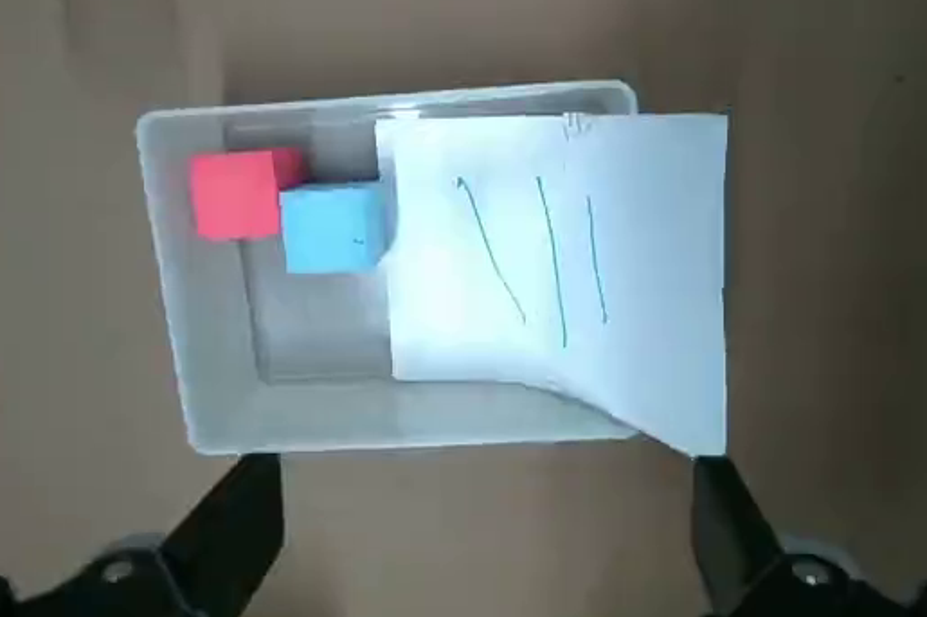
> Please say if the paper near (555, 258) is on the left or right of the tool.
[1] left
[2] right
2
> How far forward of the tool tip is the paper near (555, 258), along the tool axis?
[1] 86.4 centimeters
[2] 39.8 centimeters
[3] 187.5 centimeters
2
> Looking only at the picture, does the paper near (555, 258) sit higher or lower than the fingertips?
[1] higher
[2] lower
1
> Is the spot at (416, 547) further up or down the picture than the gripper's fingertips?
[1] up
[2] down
2
